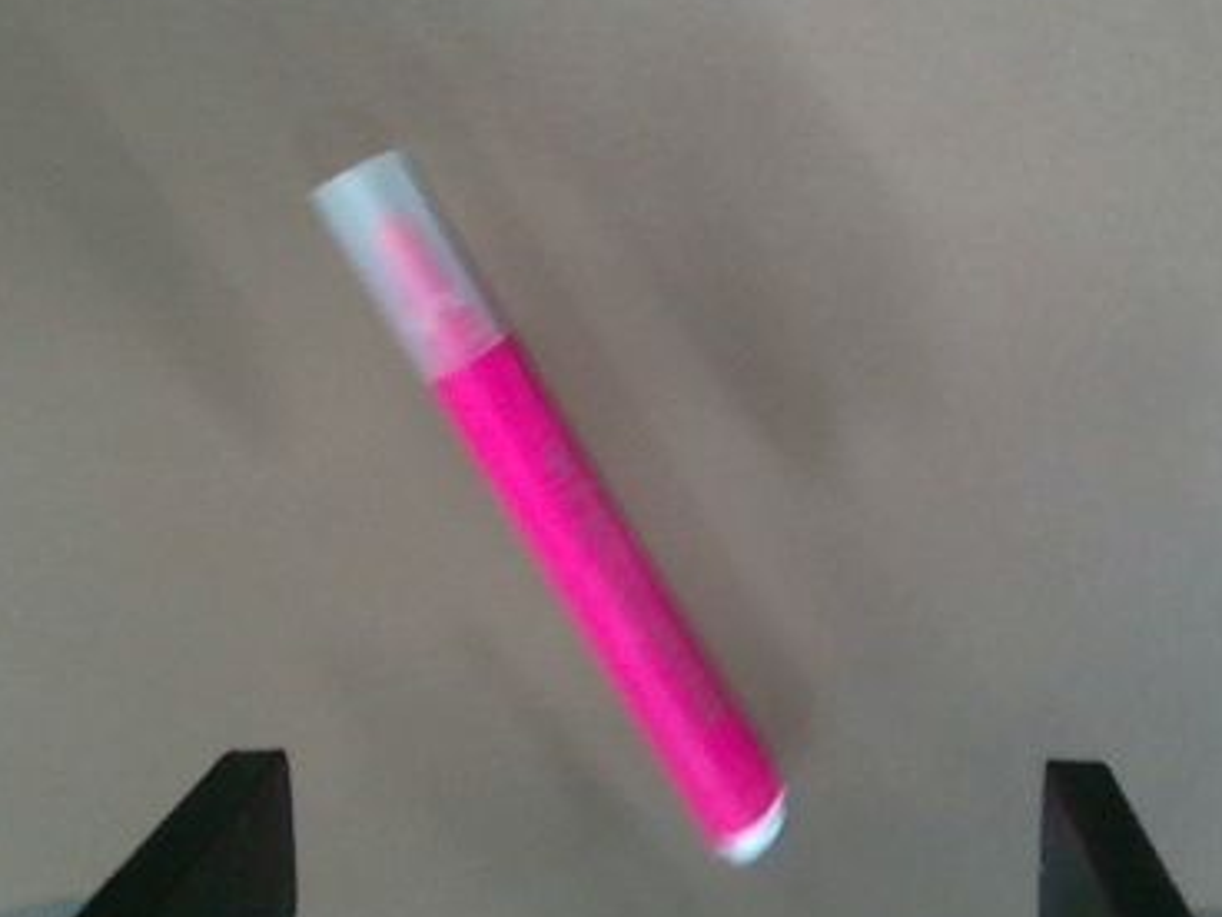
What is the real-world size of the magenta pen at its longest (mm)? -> 130 millimetres
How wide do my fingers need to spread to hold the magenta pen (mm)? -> 15 millimetres
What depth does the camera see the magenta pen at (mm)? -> 202 millimetres
